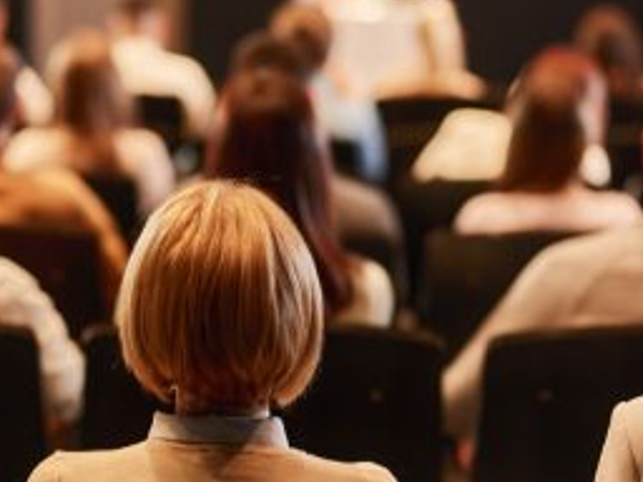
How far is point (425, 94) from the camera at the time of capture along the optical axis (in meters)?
7.85

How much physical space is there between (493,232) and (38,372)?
138 centimetres

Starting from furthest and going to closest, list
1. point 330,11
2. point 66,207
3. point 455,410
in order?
1. point 330,11
2. point 66,207
3. point 455,410

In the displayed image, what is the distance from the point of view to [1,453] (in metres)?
2.92

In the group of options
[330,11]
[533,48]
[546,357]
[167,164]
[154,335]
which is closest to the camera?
[154,335]

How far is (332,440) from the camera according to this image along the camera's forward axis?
2.85 m

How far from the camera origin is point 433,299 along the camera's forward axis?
383cm

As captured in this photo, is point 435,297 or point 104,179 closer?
point 435,297

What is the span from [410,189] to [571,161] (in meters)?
1.38

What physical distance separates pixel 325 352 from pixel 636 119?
5188mm

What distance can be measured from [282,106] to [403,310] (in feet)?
6.17

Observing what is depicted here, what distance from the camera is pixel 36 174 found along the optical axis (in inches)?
170

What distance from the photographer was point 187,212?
1987 millimetres

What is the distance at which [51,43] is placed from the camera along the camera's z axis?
39.6 ft

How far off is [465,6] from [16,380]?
9.94m

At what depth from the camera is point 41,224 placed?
400cm

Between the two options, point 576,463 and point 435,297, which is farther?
point 435,297

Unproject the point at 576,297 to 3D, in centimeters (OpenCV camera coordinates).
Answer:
(45, 10, 328)

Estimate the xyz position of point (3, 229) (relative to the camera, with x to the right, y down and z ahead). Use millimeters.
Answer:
(-654, -24, 3759)

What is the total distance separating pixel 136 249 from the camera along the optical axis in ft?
6.56

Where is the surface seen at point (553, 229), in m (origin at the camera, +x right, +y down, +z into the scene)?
(0.50, -0.02, 3.99)

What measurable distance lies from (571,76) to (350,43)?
16.3 feet

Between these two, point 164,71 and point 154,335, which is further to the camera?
point 164,71
